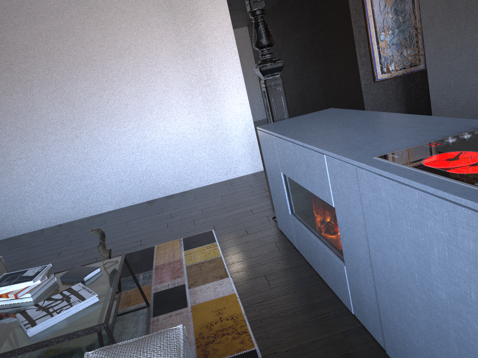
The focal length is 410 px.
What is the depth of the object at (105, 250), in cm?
225.2
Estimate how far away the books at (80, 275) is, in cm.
220.2
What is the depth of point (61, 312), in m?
1.844
